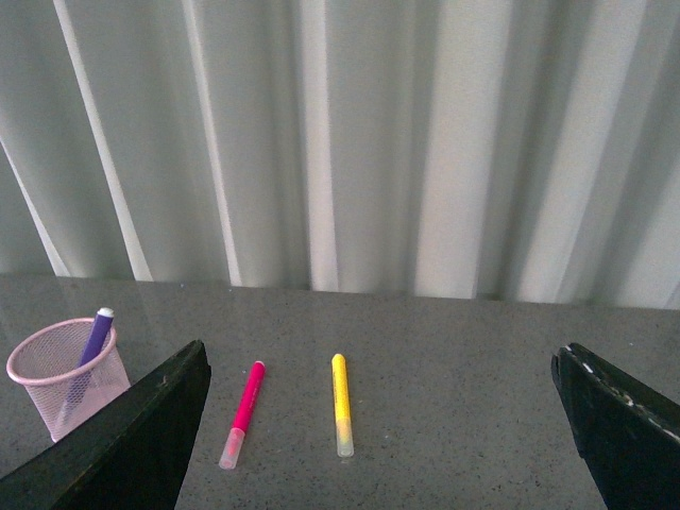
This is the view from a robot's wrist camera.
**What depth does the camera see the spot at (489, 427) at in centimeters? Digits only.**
42.6

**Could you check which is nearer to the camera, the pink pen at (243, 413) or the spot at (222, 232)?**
pink pen at (243, 413)

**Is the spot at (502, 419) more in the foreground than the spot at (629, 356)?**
yes

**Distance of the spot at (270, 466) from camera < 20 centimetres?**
no

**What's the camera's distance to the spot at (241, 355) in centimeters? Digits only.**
52.9

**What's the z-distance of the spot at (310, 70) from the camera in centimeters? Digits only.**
50.0

